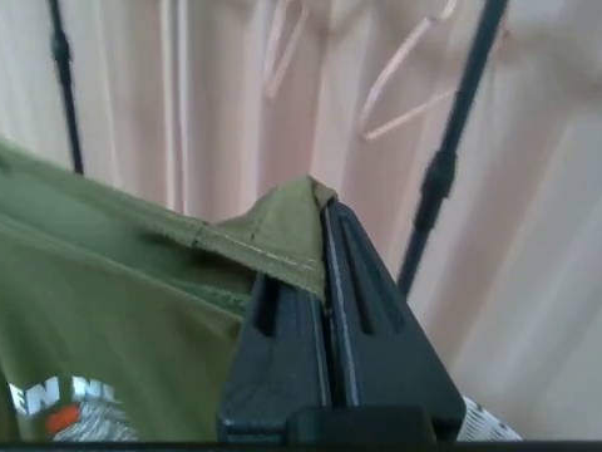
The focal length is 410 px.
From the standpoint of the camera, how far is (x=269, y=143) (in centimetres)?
76.6

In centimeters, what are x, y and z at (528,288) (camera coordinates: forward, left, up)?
(72.9, -40.2, -11.0)

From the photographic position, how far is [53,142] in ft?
3.273

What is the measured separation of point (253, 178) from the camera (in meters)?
0.830

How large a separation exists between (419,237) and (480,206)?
219 millimetres

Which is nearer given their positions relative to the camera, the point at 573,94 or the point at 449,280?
the point at 573,94

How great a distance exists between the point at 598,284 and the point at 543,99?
0.330m

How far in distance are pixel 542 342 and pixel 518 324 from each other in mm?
55

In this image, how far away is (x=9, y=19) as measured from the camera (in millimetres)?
816

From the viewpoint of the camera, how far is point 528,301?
2.433ft

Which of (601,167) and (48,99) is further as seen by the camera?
(48,99)

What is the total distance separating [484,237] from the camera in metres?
0.707

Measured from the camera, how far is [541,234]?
2.209 ft

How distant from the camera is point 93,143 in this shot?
95.0 cm

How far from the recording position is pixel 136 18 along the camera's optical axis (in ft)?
2.363

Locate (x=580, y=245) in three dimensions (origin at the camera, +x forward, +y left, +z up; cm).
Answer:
(66.1, -44.6, -3.1)

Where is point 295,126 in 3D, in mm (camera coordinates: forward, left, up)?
(726, 10, 177)

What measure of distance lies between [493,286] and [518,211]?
0.158 metres

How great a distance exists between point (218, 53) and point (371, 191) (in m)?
0.366

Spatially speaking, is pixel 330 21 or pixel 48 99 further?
pixel 48 99

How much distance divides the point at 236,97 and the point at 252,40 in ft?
0.358
